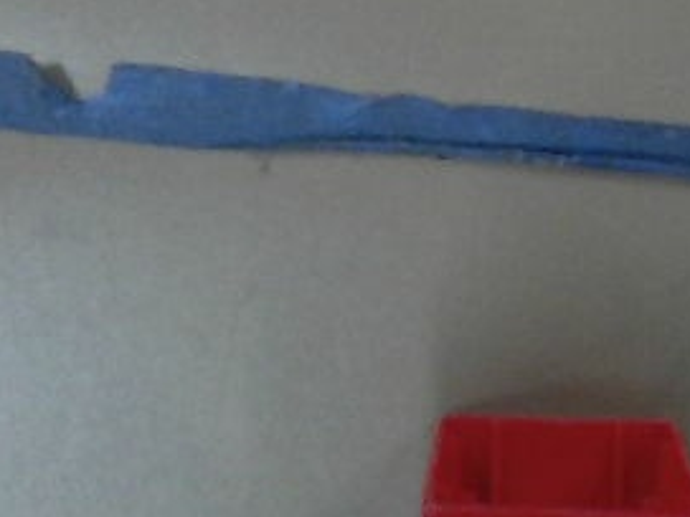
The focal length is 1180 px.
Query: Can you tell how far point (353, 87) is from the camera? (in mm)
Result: roughly 150 millimetres
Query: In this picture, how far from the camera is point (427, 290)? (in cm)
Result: roughly 15.3 centimetres
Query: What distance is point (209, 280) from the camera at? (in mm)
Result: roughly 157 millimetres
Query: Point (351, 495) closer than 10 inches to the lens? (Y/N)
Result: Y
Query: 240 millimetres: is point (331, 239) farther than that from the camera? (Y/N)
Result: N
